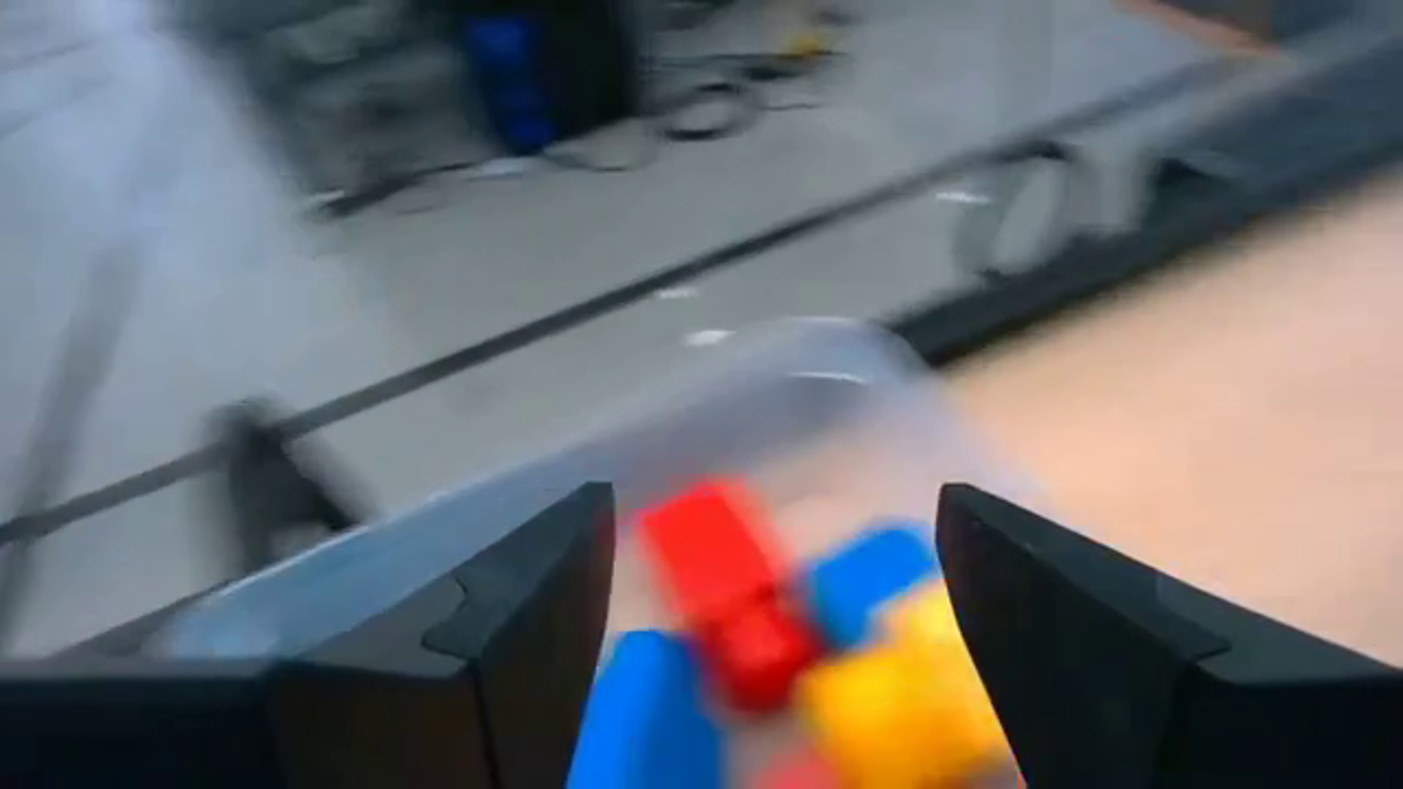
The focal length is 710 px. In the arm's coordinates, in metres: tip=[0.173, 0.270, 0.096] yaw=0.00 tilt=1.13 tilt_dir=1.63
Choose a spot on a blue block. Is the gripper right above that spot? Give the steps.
Blue block: pixel (649, 735)
Going straight down, the gripper lands at: (797, 737)
Error right in the image ≈ -0.030 m
Error up in the image ≈ -0.010 m
Image right, in the arm's axes = (cos(yaw), sin(yaw)) = (cos(0.00), sin(0.00)) = (1.000, 0.000)
Image up, in the arm's axes = (-sin(yaw), cos(yaw)) = (0.000, 1.000)
Move = error right * image right + error up * image up = -0.030 * (1.000, 0.000) + (-0.010) * (0.000, 1.000) = (-0.030, -0.010) m
New position = tip + move = (0.173, 0.270) + (-0.030, -0.010) = (0.143, 0.260) m
Distance to move = sqrt((-0.030)^2 + (-0.010)^2) = 0.032 m
Lined up (within 0.02 m)? 0.032 >= 0.02, so no
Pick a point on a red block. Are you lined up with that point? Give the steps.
Red block: pixel (709, 546)
Going straight down, the gripper lands at: (797, 737)
Error right in the image ≈ -0.018 m
Error up in the image ≈ 0.039 m
Image right, in the arm's axes = (cos(yaw), sin(yaw)) = (cos(0.00), sin(0.00)) = (1.000, 0.000)
Image up, in the arm's axes = (-sin(yaw), cos(yaw)) = (0.000, 1.000)
Move = error right * image right + error up * image up = -0.018 * (1.000, 0.000) + 0.039 * (0.000, 1.000) = (-0.018, 0.039) m
New position = tip + move = (0.173, 0.270) + (-0.018, 0.039) = (0.155, 0.309) m
Distance to move = sqrt((-0.018)^2 + 0.039^2) = 0.043 m
Lined up (within 0.02 m)? 0.043 >= 0.02, so no
